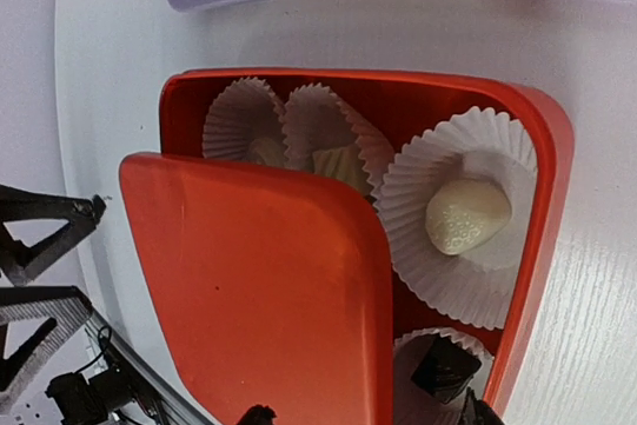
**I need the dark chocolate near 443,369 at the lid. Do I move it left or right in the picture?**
left

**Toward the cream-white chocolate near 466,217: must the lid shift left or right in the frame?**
right

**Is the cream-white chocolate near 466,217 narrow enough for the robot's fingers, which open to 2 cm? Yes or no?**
No

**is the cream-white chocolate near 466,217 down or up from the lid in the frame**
up

